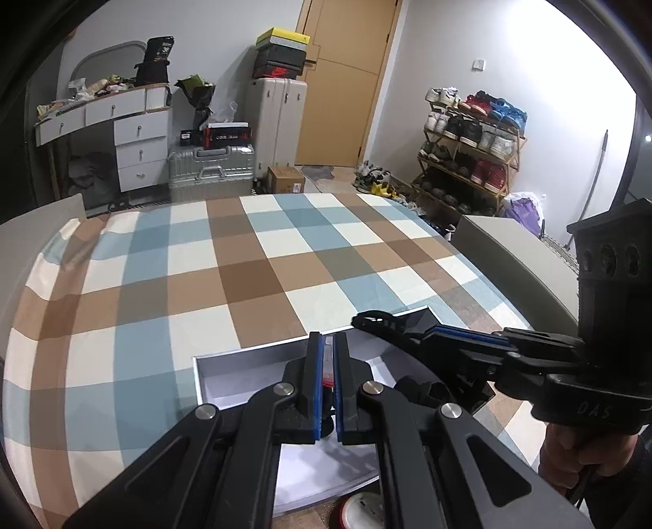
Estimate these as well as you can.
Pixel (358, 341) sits 187 mm from the camera.
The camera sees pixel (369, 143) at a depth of 2211 mm.
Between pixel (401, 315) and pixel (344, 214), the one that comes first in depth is pixel (401, 315).
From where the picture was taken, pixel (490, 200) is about 1237 mm away.
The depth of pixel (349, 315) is 264 mm.
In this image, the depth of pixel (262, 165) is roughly 1426 mm.
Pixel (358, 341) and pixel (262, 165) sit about 1515 mm from each other.
